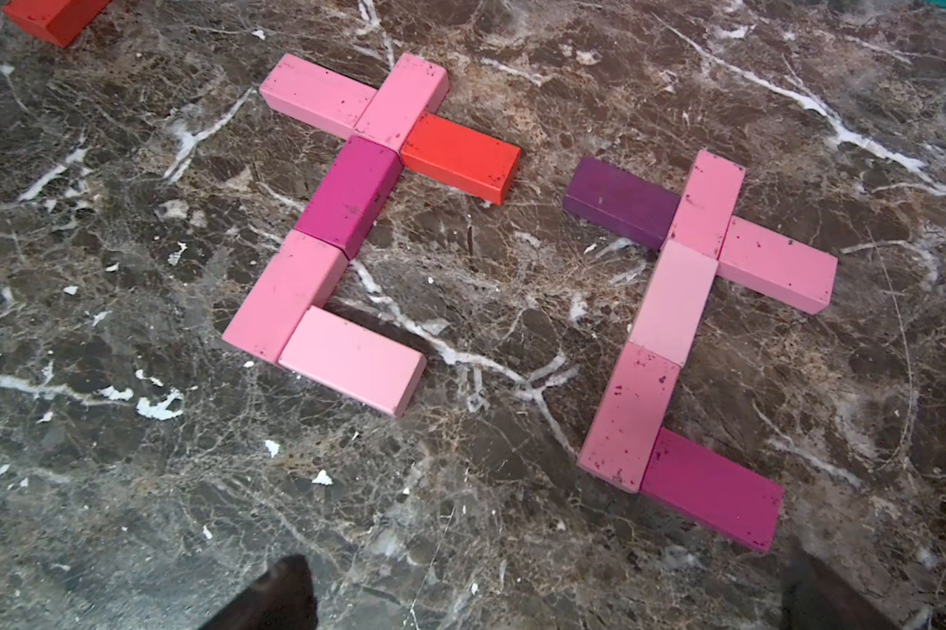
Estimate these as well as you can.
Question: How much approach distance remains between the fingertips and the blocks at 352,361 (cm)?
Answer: 12.3 centimetres.

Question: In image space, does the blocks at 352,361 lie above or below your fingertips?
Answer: Above.

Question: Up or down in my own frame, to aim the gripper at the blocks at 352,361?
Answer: Down.

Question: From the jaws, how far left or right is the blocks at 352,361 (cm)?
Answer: Left 9.1 centimetres.

